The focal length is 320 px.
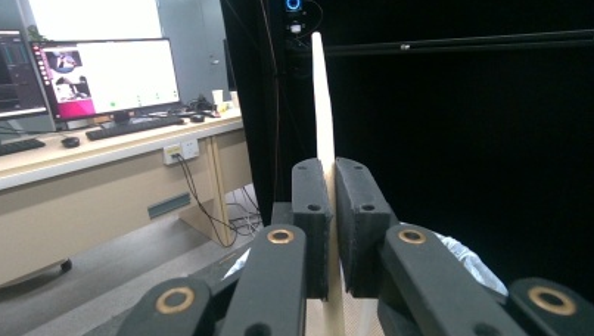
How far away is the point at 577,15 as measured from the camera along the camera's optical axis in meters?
0.777

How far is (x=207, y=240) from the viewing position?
191.1 centimetres

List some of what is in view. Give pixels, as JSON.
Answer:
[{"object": "chopstick", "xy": [322, 102]}]

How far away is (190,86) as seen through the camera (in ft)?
15.437

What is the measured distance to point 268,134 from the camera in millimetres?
1520

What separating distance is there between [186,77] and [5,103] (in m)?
3.485

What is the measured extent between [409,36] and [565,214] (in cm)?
72.7

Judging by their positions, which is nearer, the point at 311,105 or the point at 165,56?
the point at 311,105

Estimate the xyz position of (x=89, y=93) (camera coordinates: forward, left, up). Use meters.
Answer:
(1.521, 1.000, 0.358)

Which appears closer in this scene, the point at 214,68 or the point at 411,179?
the point at 411,179

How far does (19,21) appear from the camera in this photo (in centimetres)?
161.7

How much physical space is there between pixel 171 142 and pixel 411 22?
1.108m

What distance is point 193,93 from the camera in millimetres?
4764

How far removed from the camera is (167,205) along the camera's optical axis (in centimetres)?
154.4

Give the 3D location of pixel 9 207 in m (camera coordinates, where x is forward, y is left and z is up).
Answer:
(1.127, 1.027, -0.139)

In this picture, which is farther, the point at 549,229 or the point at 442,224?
the point at 442,224

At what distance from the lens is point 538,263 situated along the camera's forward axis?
102.8 centimetres

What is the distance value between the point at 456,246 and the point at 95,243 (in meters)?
1.480
